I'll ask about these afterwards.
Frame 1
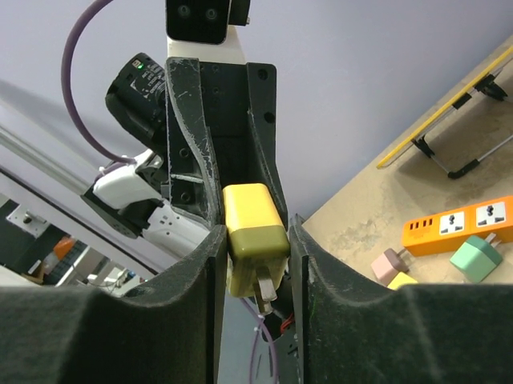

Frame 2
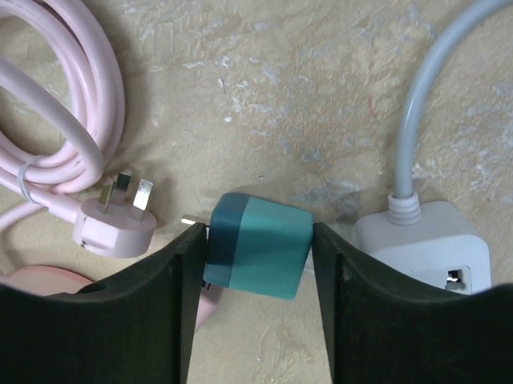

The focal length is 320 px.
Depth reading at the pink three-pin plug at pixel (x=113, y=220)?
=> Roughly 14.4 cm.
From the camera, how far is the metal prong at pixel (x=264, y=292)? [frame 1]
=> Roughly 13.8 cm.
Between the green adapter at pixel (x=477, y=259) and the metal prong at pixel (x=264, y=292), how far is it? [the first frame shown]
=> Roughly 35.6 cm.
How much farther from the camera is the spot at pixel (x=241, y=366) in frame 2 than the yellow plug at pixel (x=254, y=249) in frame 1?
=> 7.4 cm.
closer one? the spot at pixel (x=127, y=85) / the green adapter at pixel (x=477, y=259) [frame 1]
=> The spot at pixel (x=127, y=85).
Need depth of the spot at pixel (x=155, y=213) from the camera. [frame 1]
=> Roughly 55.6 cm.
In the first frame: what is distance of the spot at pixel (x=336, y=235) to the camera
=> Roughly 69.7 cm.
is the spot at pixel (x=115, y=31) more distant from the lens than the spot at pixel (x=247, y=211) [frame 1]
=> Yes.
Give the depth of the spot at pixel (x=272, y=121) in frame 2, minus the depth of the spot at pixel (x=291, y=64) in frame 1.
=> -56.7 cm.
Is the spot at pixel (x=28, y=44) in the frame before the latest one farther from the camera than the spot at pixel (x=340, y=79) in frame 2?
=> Yes.
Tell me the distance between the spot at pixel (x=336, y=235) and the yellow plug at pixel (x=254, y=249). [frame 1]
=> Roughly 59.4 cm.
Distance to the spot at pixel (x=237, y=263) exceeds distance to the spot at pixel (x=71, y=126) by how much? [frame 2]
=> Roughly 3.8 cm.
